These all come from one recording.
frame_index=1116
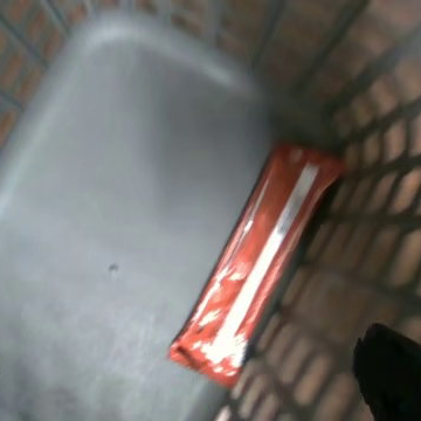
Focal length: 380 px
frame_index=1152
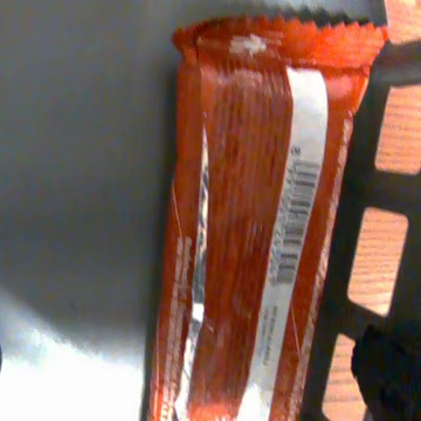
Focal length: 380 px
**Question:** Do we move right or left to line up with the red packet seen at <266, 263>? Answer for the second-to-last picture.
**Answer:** Right.

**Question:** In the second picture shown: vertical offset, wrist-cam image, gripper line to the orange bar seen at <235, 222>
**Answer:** Up by 0.025 m.

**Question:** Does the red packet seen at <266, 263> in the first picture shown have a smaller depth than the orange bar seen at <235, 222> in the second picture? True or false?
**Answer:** False.

